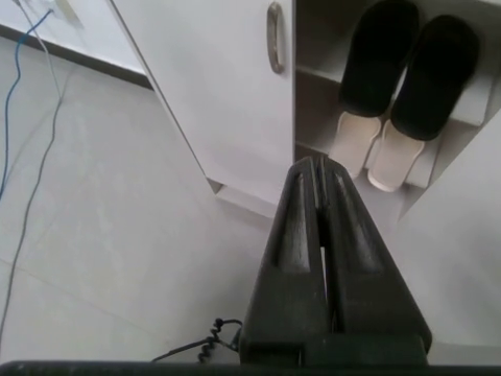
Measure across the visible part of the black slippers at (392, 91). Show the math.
Actual span: about 17.4 cm
Opposite edges: (344, 71), (448, 115)
Span in the image = sqrt((448 - 344)^2 + (115 - 71)^2) = 113 px
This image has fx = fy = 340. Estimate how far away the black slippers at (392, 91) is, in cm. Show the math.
Distance = focal length * actual span / span in the image = 340 * 17.4 / 113 = 52.4 cm
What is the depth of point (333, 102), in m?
0.817
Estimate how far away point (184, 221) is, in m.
1.150
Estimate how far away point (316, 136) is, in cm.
78.2
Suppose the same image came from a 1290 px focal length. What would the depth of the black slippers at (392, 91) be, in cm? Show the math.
Distance = focal length * actual span / span in the image = 1290 * 17.4 / 113 = 198.6 cm
